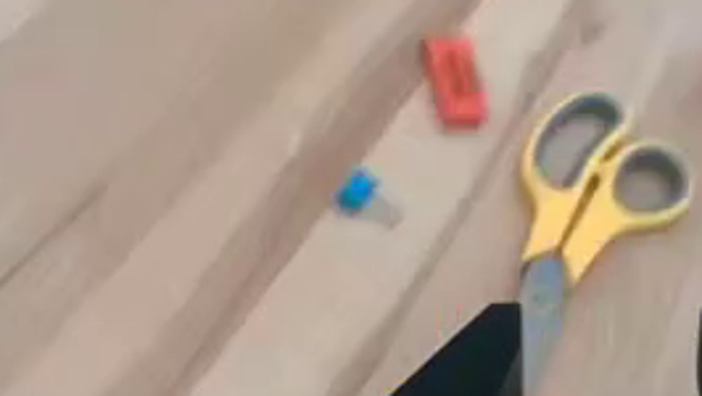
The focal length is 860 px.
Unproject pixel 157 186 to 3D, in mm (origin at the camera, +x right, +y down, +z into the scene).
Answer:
(-68, -4, 331)

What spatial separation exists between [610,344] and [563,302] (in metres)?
0.025

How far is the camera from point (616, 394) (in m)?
0.308

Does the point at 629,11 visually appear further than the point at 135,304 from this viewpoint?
Yes

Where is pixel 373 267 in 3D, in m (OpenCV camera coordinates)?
(0.010, 0.026, 0.324)

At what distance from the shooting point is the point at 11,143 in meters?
0.333

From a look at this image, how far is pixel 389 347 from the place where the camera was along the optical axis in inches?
12.15

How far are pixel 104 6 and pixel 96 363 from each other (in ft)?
0.505

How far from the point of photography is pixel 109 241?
318 mm

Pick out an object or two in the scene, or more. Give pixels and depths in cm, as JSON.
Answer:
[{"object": "yellow-handled scissors", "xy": [584, 201], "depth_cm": 34.5}]

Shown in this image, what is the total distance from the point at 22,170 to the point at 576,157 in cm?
21.5

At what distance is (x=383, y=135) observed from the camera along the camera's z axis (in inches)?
14.05

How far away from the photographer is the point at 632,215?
343mm

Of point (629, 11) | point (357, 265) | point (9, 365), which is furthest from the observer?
point (629, 11)

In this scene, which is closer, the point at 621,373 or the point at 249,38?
the point at 621,373

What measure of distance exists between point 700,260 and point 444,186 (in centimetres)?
11.5

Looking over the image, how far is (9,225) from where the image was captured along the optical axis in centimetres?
31.7

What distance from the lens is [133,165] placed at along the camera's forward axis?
0.335 metres
